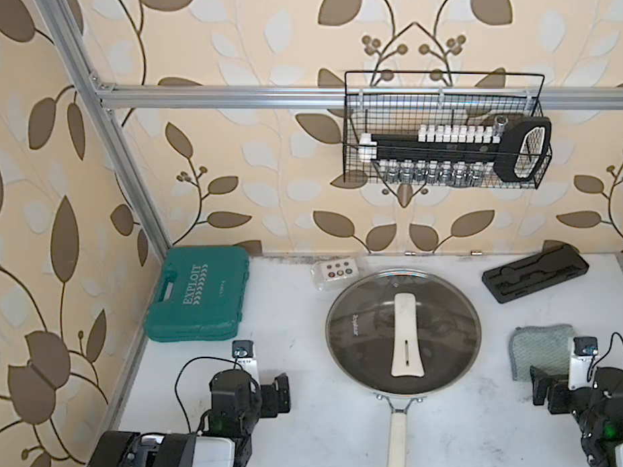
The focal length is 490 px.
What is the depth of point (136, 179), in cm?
107.8
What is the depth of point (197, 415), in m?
0.749
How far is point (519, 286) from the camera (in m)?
1.145
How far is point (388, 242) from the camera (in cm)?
123.6
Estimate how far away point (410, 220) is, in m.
1.188
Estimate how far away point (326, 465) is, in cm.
90.4
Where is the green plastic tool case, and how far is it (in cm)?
(203, 290), 109.2 cm
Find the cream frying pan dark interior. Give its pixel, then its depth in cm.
(399, 392), 88.0 cm
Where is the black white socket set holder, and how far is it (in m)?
(435, 156), 0.869 m
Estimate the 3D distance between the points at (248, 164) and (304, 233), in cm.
21.7
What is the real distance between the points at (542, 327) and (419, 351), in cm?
33.6
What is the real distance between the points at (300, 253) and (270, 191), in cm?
19.5
